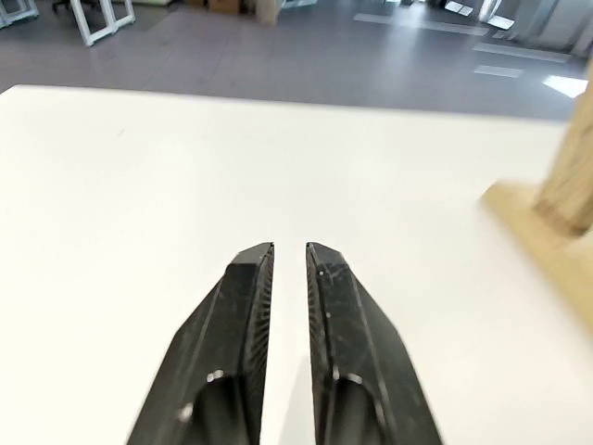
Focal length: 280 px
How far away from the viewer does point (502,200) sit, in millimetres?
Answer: roughly 246 millimetres
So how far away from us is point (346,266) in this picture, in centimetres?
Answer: roughly 7.4 centimetres
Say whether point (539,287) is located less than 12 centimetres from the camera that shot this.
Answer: no
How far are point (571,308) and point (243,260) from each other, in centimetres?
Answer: roughly 22.2 centimetres
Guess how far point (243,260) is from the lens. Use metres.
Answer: roughly 0.077 metres
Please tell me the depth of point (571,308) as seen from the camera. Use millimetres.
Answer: roughly 181 millimetres
